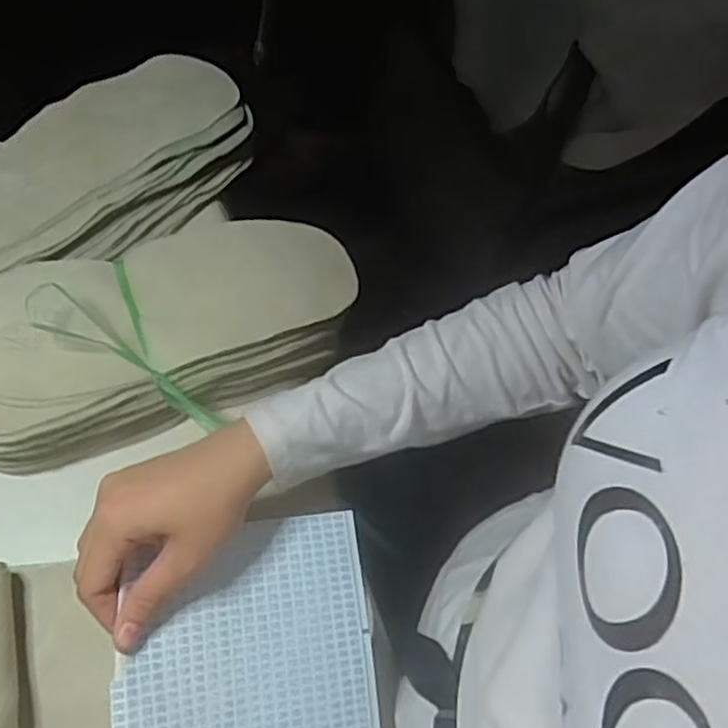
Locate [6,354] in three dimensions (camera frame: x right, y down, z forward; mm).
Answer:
(-234, -7, 463)

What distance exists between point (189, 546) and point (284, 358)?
17.5 cm

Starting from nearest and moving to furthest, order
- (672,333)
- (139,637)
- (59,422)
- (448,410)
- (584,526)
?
(584,526) → (672,333) → (139,637) → (448,410) → (59,422)

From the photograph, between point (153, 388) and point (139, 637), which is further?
point (153, 388)

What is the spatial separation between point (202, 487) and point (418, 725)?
16.0 centimetres

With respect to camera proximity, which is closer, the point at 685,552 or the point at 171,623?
the point at 685,552

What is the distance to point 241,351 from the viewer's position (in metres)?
0.486

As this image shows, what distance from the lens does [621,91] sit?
1.188 meters

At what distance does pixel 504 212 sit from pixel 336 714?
48.57 inches

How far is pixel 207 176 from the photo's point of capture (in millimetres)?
597

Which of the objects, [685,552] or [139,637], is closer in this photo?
[685,552]

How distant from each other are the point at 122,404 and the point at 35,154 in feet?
0.779

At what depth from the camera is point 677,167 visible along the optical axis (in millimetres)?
1382

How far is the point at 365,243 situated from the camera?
1.608 m

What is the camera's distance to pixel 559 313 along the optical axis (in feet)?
1.358

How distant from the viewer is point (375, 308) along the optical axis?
168.6 cm

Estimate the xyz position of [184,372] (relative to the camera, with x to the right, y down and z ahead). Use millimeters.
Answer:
(-120, 5, 480)

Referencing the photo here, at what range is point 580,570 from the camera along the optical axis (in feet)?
0.775

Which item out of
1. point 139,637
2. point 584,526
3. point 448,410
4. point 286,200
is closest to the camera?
point 584,526

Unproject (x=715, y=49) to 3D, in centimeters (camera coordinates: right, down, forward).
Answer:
(55.3, -49.7, 113.4)

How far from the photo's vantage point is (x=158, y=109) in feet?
1.911

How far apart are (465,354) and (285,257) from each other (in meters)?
0.182

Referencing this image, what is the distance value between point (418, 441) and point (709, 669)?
23.3cm
